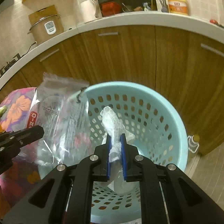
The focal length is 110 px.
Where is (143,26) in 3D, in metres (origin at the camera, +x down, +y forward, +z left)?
(-0.331, 0.298, -0.117)

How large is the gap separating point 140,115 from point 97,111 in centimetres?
11.5

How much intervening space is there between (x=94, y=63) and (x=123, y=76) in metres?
0.268

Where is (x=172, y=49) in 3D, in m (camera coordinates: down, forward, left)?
(-0.232, 0.298, -0.221)

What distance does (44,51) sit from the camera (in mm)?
460

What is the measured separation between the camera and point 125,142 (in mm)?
102

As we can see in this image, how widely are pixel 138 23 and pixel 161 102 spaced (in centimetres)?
34.6

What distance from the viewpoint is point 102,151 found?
0.088 metres

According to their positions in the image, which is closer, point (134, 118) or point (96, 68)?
point (134, 118)

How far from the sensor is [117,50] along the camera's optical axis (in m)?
0.488

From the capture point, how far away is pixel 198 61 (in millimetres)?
246

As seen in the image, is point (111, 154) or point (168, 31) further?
point (168, 31)

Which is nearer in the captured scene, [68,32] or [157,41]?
[157,41]

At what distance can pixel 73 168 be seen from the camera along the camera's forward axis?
0.070 meters

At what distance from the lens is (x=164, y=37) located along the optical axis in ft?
0.922

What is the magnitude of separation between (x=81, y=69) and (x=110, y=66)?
24.4cm

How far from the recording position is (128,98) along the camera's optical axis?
246 mm
